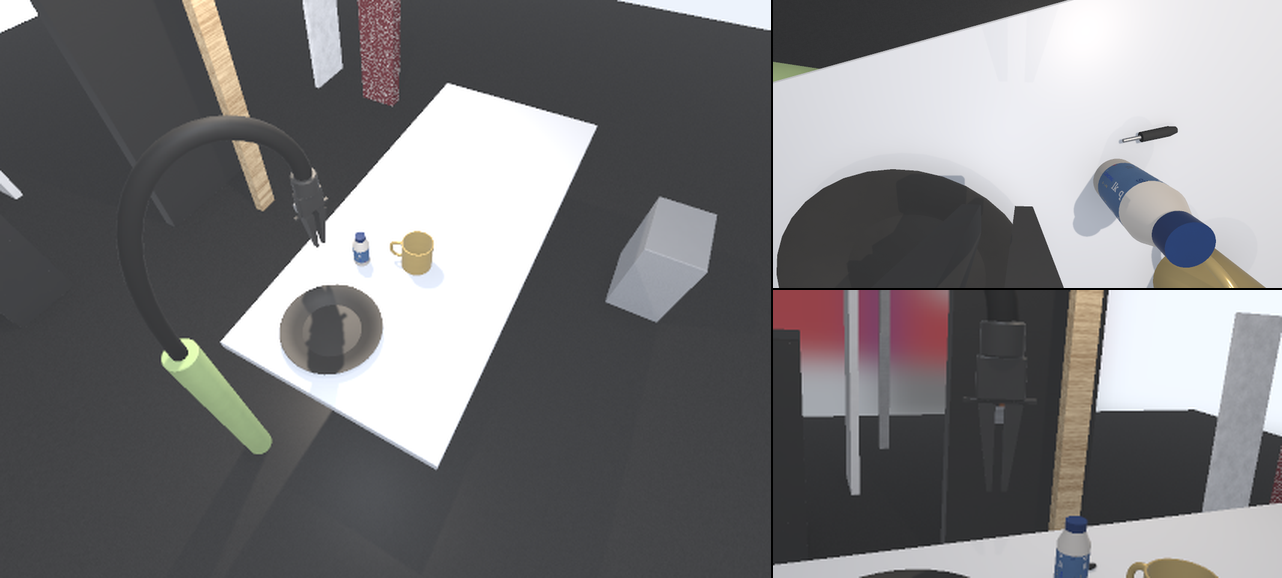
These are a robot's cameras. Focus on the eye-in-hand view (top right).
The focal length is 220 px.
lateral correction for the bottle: right
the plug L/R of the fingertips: right
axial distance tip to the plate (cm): 12.6
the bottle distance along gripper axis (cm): 4.7
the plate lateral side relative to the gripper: left
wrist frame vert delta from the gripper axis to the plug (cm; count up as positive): 1.5
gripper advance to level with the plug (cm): 12.5
